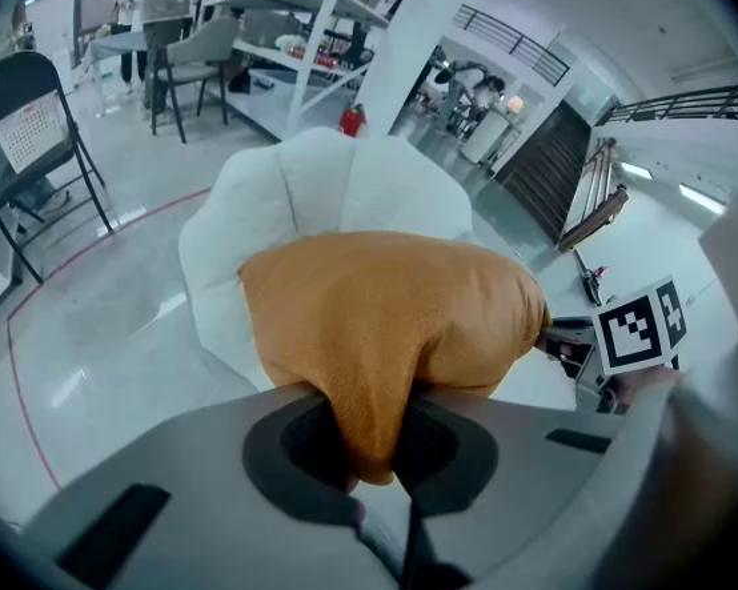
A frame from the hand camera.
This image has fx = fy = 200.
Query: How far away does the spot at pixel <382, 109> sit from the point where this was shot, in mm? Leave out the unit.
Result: 985
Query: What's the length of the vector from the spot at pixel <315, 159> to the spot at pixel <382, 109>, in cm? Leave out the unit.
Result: 97.2
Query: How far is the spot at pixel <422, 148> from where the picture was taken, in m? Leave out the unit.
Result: 1.457
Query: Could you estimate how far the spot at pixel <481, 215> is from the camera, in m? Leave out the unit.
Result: 1.224
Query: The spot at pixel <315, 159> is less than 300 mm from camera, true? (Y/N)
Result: N
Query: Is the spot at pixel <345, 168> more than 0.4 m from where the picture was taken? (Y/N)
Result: Y
